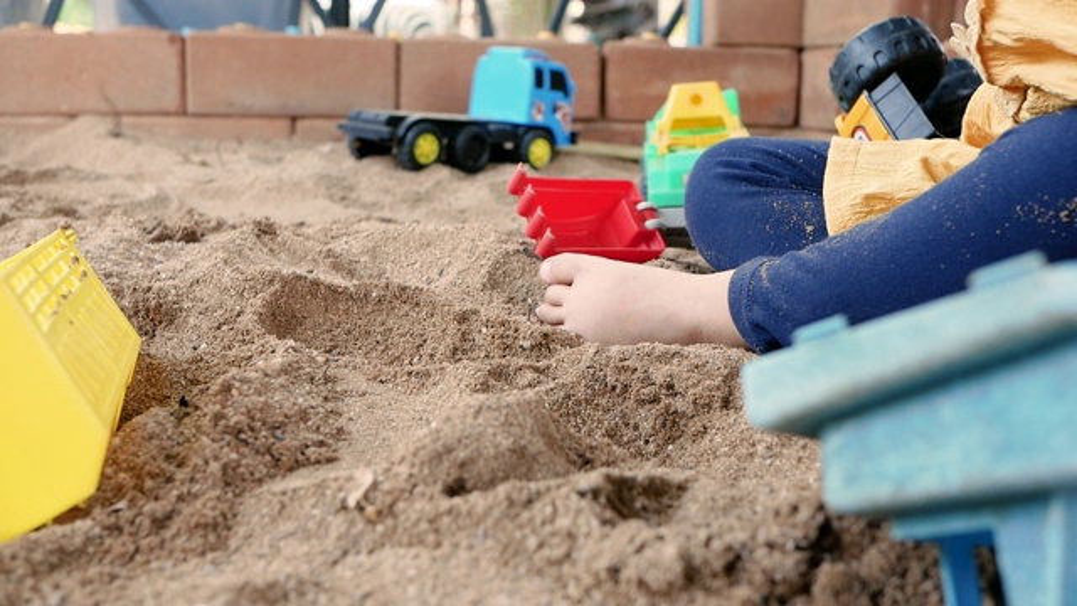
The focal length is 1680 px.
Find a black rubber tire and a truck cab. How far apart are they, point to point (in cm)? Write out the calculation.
Black rubber tire: pixel (887, 59), depth ≈ 111.8 cm
Truck cab: pixel (524, 91), depth ≈ 154.8 cm
Gap in the image plane ≈ 24.8 cm
Depth gap = 154.8 - 111.8 = 43.0 cm
Straight-line distance = sqrt(gap in the image plane^2 + depth gap^2) = sqrt(24.8^2 + 43.0^2) = 49.6 cm
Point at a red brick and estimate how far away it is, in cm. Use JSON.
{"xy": [288, 73], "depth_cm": 164.2}
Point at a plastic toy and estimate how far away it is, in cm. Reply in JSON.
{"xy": [488, 123], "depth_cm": 151.8}
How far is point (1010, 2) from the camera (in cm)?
84.1
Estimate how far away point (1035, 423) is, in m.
0.647
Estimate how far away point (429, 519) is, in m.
0.737
